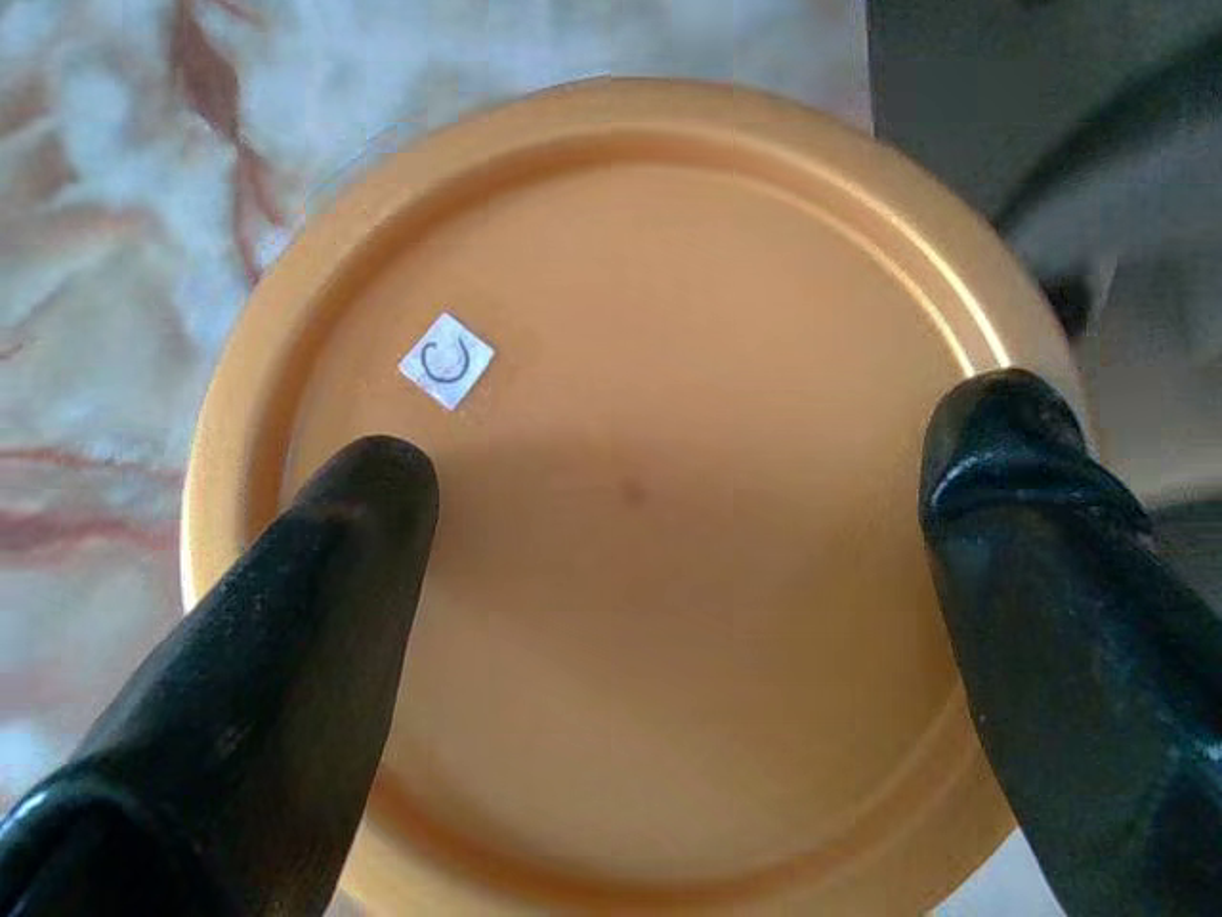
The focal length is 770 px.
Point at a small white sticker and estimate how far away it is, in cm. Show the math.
Location: (443, 362)
Edges: (424, 390), (470, 332)
Size in the image = √((470 − 424)² + (390 − 332)²) = 74 px
Real size ≈ 1.1 cm
Distance = focal length × real size / size in the image = 770 × 1.1 / 74 = 11.4 cm
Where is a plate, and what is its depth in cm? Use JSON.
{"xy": [650, 287], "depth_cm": 11.4}
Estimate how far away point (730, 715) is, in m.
0.10
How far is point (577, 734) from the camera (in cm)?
9.9
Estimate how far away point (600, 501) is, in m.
0.11
